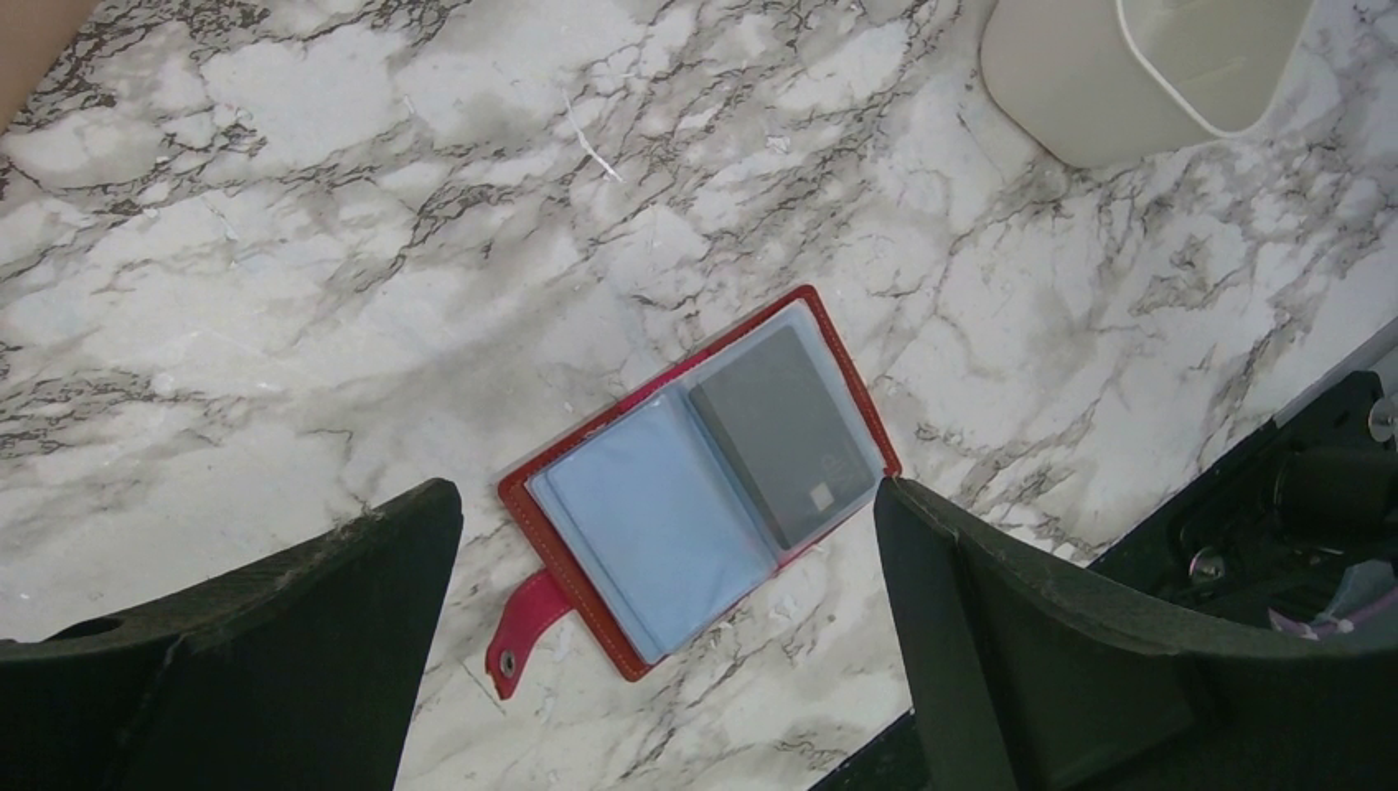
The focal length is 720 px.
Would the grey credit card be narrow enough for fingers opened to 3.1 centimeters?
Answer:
nope
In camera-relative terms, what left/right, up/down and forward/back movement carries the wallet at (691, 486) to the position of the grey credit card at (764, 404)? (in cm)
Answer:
right: 3.0, up: 3.4, forward: 0.7
